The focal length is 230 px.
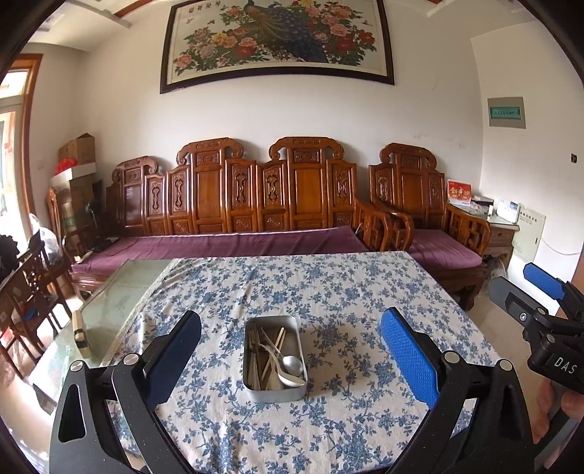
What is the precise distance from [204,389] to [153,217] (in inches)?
60.86

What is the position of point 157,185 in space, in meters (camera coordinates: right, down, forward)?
(-1.044, -0.491, 1.479)

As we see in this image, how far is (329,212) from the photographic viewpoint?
1.535 metres

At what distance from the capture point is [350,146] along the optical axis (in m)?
1.478

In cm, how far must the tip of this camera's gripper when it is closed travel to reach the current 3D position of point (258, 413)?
35.4

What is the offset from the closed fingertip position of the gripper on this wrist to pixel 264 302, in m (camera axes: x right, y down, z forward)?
(-0.083, 0.129, 0.532)

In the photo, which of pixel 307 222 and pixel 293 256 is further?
pixel 307 222

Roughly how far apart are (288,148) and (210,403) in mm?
1487

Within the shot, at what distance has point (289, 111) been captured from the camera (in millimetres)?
1375

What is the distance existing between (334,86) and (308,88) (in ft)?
0.622

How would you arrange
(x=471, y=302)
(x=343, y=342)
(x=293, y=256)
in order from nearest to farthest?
(x=343, y=342), (x=293, y=256), (x=471, y=302)

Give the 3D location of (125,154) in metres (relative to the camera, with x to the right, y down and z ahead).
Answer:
(-1.416, -0.805, 1.402)

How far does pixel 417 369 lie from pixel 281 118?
1.643 m

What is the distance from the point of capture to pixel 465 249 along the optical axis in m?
1.158

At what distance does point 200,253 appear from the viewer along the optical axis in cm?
123.0

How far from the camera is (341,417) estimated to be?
32.6 centimetres

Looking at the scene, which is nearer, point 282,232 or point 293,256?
point 293,256

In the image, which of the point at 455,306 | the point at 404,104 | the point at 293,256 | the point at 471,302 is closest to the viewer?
the point at 455,306

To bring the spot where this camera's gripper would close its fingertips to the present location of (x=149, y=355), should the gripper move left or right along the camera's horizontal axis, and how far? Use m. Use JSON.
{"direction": "left", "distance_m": 0.058}

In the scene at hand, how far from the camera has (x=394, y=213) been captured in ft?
3.652

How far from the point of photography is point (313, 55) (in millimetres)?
1173

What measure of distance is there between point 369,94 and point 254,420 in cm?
188.2

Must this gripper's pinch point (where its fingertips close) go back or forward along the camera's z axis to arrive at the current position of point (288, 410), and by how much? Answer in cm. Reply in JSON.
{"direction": "forward", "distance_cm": 21.7}

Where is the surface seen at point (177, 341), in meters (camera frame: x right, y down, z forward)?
(-0.052, 0.042, 0.086)

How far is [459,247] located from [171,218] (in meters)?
2.061

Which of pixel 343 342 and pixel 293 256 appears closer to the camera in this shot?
pixel 343 342

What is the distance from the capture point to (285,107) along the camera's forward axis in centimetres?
136.3
